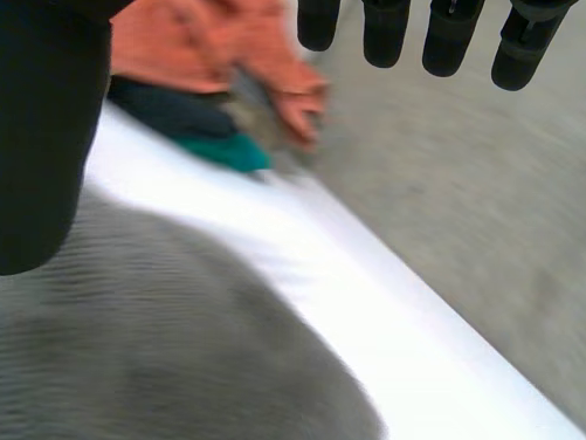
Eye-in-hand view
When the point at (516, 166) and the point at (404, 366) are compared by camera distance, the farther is the point at (516, 166).
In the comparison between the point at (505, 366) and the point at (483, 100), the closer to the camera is the point at (505, 366).
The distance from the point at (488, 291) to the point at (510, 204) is 0.126 meters.
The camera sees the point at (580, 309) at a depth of 0.560 meters.
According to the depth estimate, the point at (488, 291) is 0.636 meters from the camera.
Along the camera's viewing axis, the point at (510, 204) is 0.636 meters out.
